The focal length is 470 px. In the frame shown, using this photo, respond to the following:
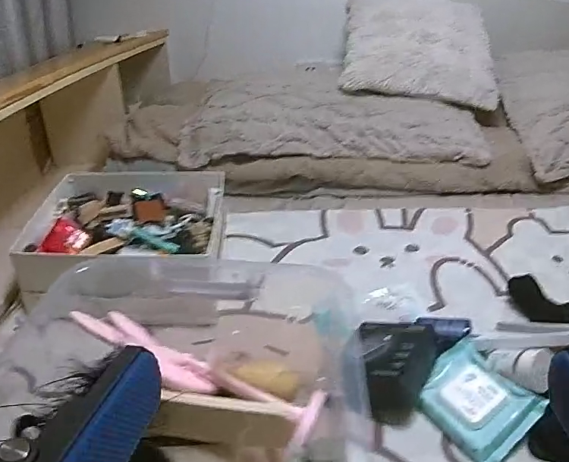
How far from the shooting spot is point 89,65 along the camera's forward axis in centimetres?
89.0

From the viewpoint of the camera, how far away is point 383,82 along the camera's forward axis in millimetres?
1026

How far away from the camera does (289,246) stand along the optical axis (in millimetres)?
822

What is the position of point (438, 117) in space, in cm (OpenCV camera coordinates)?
(34.5, -25.9, 99.8)

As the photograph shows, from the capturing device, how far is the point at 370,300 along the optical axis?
67.4cm

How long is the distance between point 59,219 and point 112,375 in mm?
645

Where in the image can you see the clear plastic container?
[204, 297]

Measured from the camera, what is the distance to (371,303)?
66.5 centimetres

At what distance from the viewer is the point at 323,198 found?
959 mm

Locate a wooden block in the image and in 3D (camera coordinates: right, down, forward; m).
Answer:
(219, 414), at (-0.053, 0.140, 0.338)

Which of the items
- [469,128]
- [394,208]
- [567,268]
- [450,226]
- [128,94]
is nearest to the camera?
[567,268]

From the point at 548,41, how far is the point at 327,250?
0.990 meters

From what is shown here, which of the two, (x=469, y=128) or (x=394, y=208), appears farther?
(x=469, y=128)

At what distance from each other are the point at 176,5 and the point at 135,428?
1387 mm

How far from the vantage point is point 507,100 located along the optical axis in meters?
1.057

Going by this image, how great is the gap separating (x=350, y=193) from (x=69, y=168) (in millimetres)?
729

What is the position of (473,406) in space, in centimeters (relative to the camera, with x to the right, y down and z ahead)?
(19.7, 19.1, 44.8)

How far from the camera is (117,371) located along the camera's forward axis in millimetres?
99

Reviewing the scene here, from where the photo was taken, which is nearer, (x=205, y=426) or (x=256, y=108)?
(x=205, y=426)
